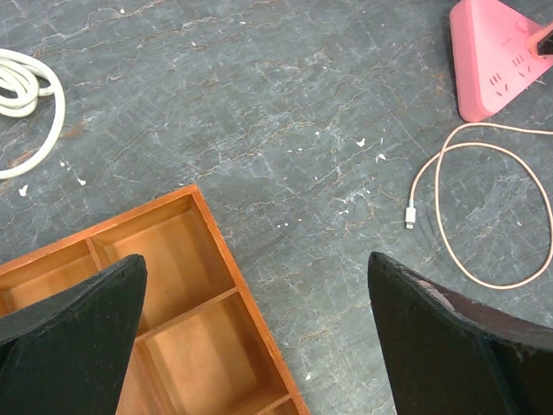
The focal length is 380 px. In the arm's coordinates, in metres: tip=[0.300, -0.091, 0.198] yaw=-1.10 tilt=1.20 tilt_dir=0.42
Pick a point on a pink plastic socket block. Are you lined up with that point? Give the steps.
Pink plastic socket block: at (498, 68)
Spot straight below the gripper: (231, 297)
Offset right in the image: about 0.275 m
Offset up in the image: about 0.236 m
Image right, in the arm's axes = (cos(yaw), sin(yaw)) = (cos(-1.10), sin(-1.10)) = (0.454, -0.891)
Image up, in the arm's axes = (-sin(yaw), cos(yaw)) = (0.891, 0.454)
Move = offset right * image right + offset up * image up = 0.275 * (0.454, -0.891) + 0.236 * (0.891, 0.454) = (0.335, -0.138) m
Goal = tip + move = (0.300, -0.091) + (0.335, -0.138) = (0.635, -0.229) m
Distance to move = sqrt(0.335^2 + (-0.138)^2) = 0.362 m
Lined up (within 0.02 m)? 0.362 >= 0.02, so no
